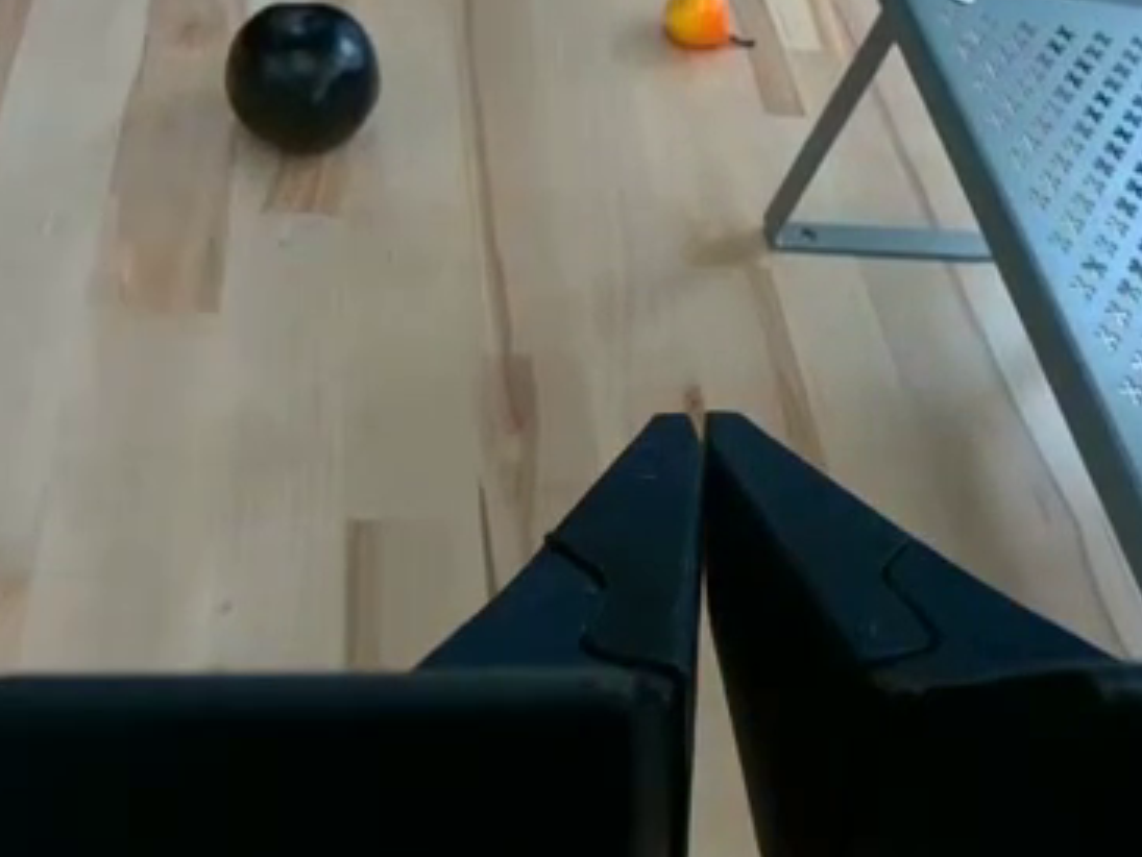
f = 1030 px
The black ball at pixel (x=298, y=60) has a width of 56 mm.
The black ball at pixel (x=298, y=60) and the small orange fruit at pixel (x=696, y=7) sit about 203 mm from each other.
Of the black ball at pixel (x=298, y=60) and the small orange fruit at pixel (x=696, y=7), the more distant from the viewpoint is the small orange fruit.
